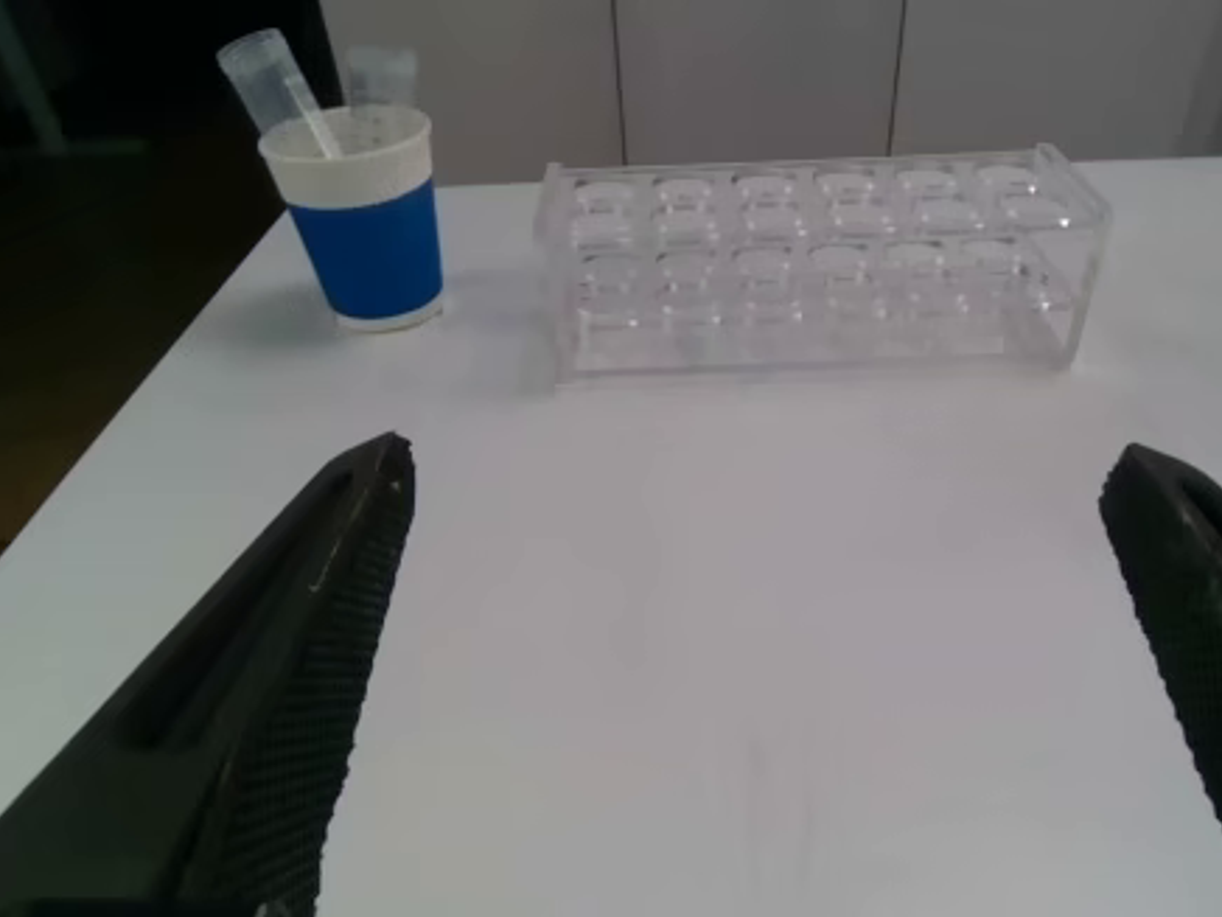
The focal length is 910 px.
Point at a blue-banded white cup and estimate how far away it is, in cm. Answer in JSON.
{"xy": [357, 194], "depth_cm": 40.6}
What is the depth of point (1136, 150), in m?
1.120
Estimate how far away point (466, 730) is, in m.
0.276
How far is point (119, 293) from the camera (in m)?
2.218
